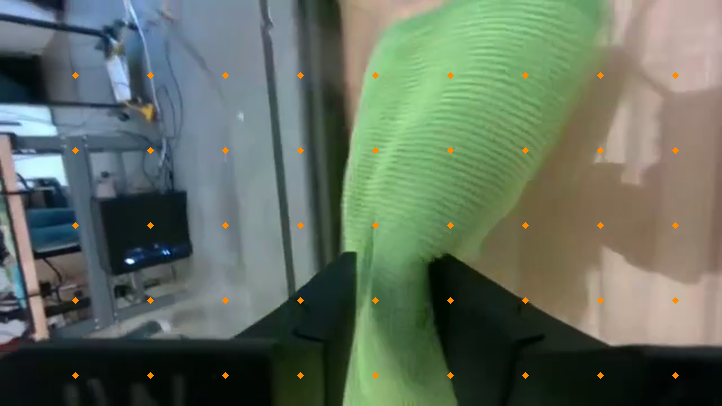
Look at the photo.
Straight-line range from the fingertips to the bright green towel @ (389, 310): 15 millimeters.
